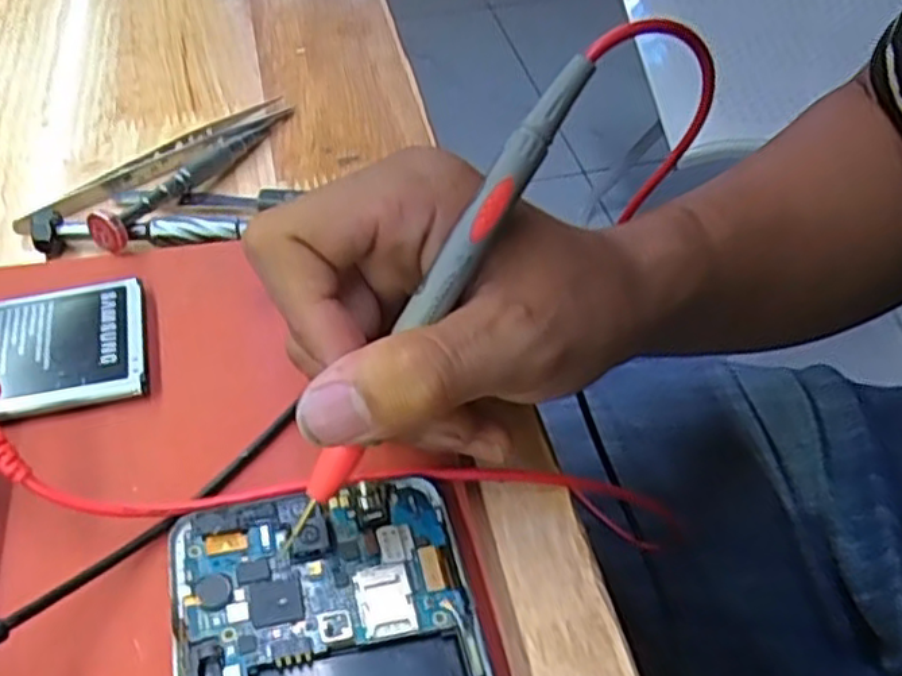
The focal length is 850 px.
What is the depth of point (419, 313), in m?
0.210
